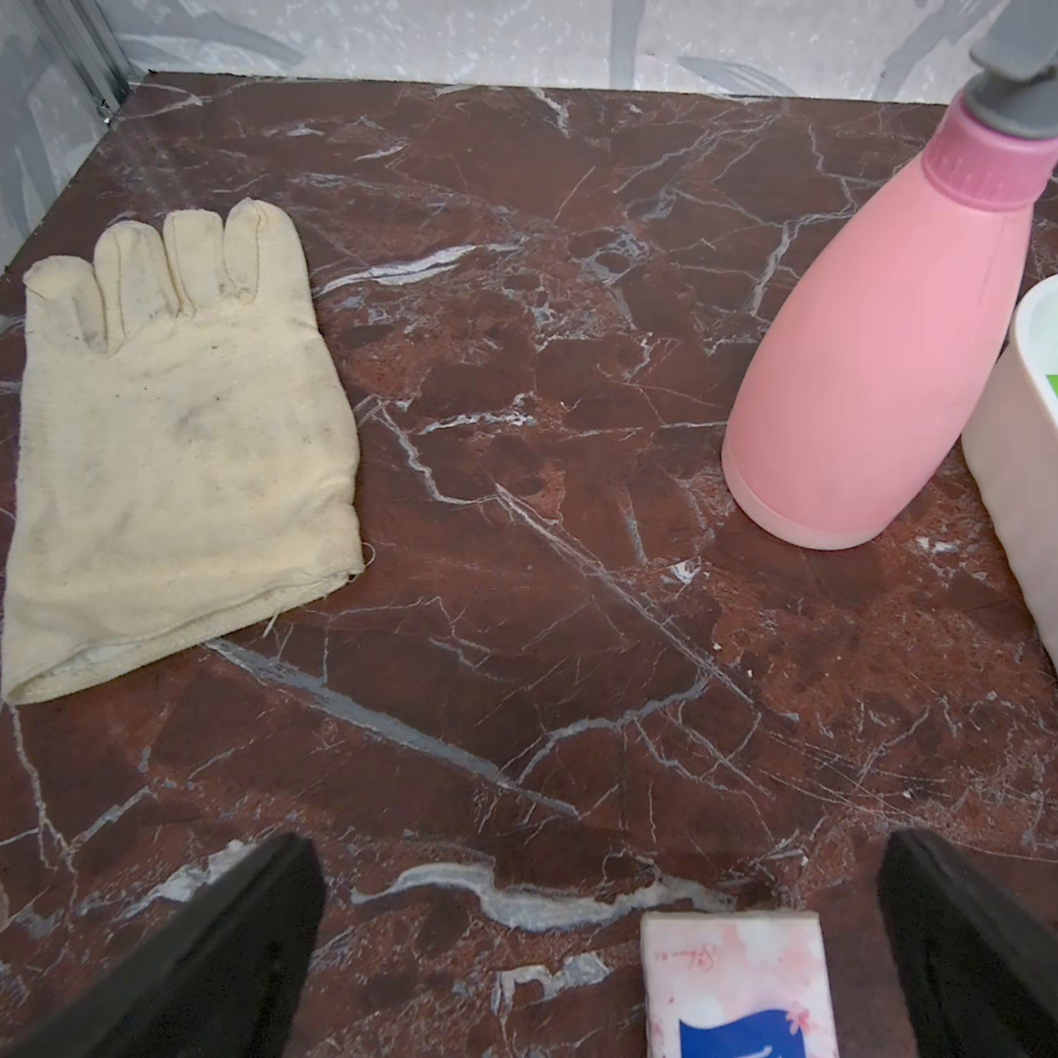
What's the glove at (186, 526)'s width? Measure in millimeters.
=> 147 mm, roughly.
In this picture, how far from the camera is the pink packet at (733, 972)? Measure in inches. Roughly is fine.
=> Estimated at 6 in.
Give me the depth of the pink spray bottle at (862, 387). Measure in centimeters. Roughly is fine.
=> I'd say 19 cm.
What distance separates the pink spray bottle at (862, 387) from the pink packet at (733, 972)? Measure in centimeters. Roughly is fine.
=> 17 cm
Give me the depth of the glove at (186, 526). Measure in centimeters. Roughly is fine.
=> 25 cm.
